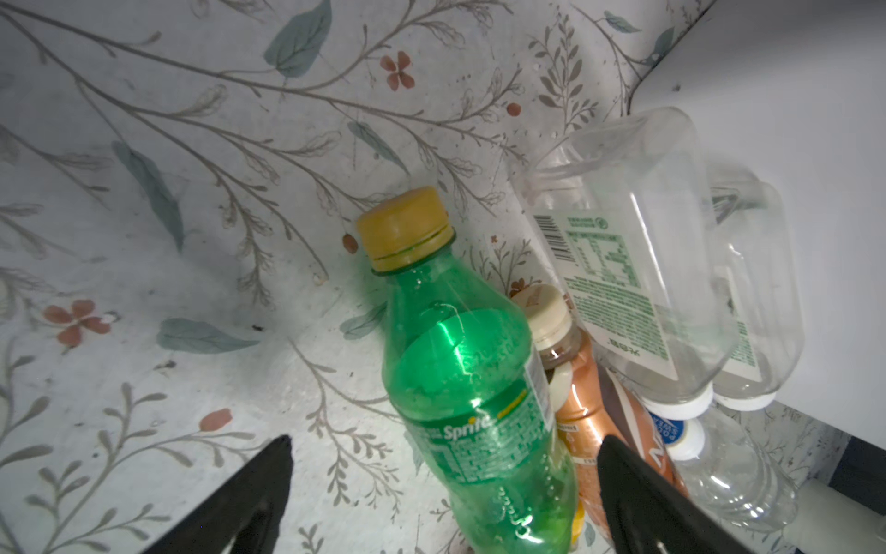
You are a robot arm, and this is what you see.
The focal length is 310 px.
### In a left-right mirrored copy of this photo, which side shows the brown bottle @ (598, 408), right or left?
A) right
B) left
B

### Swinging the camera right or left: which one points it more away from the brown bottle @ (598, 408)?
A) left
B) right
A

